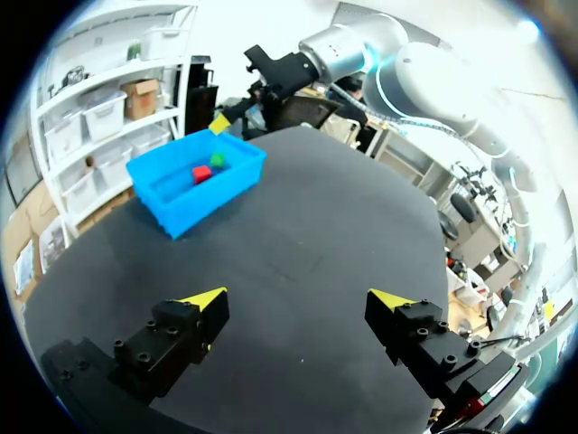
Less than 490 centimetres between the lens and pixel (451,159)?
A) No
B) Yes
=> B
For the log: distance between pixel (326,332) and pixel (451,159)?
A) 187.7 centimetres
B) 488.2 centimetres
C) 302.7 centimetres
=> C
Depth to pixel (150,286), please.
A) 9.2 centimetres
B) 18.4 centimetres
=> B
Pixel (352,352) closer than 29 centimetres to the lens?
A) Yes
B) No
=> A
From where this photo was taken, how far away is pixel (326,332)?
A) 54.0 centimetres
B) 14.3 centimetres
C) 34.7 centimetres
D) 22.3 centimetres
=> D
Pixel (234,275) — depth?
A) 2.5 centimetres
B) 11.3 centimetres
C) 5.3 centimetres
D) 24.2 centimetres
=> D
Compare the depth of pixel (405,368) and pixel (244,90); which is closer to the camera?
A) pixel (405,368)
B) pixel (244,90)
=> A
